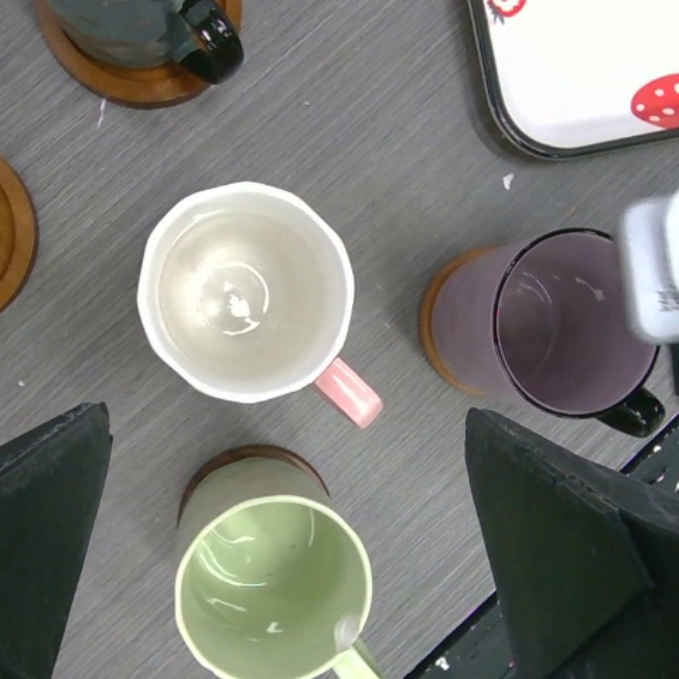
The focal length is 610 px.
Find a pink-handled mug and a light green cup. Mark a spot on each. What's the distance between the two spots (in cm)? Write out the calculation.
Pink-handled mug: at (248, 275), depth ≈ 33.9 cm
Light green cup: at (272, 580), depth ≈ 34.7 cm
Offset across the image ≈ 17.3 cm
Depth offset = 34.7 - 33.9 = 0.8 cm
Straight-line distance = sqrt(offset across the image^2 + depth offset^2) = sqrt(17.3^2 + 0.8^2) = 17.3 cm
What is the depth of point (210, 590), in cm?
31.7
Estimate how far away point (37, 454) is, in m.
0.108
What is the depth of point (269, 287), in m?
0.336
